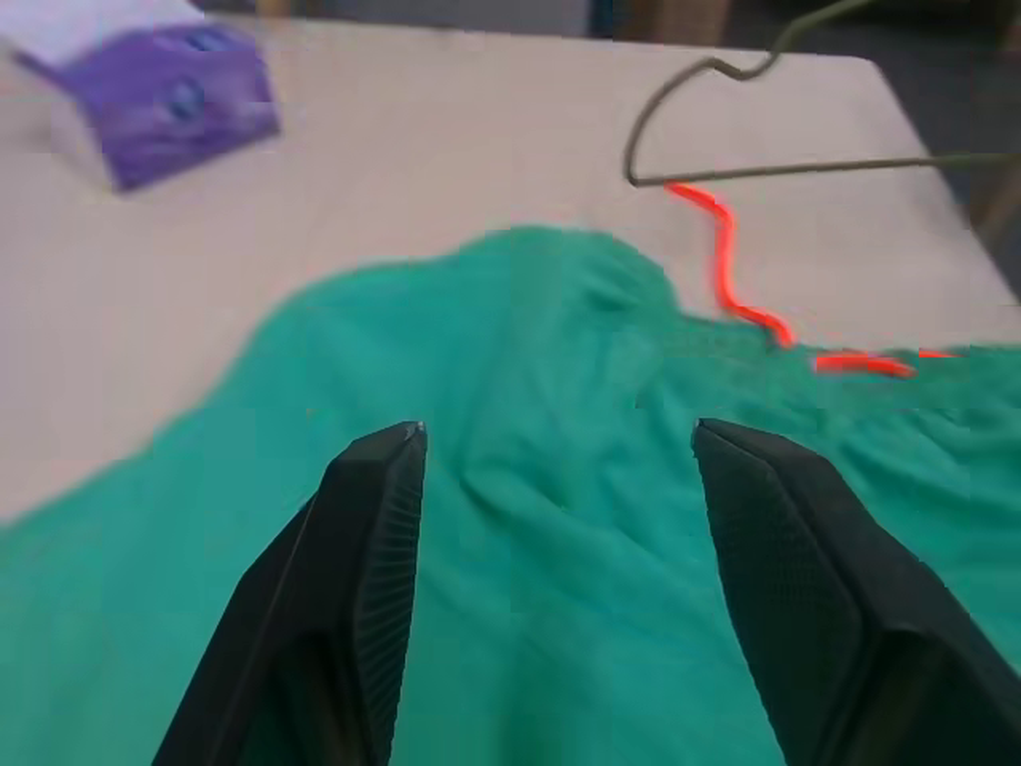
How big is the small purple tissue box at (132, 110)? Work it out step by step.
Real size ≈ 13.1 cm
Opposite edges: (52, 127), (269, 82)
Apparent size = √((269 − 52)² + (127 − 82)²) = 222 px
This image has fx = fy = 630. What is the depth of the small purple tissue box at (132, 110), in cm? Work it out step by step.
Distance = focal length × real size / apparent size = 630 × 13.1 / 222 = 37.2 cm
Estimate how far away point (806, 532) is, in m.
0.067
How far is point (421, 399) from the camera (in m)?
0.232
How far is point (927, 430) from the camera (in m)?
0.231
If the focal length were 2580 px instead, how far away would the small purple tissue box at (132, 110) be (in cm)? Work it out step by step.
Distance = focal length × real size / apparent size = 2580 × 13.1 / 222 = 152.2 cm
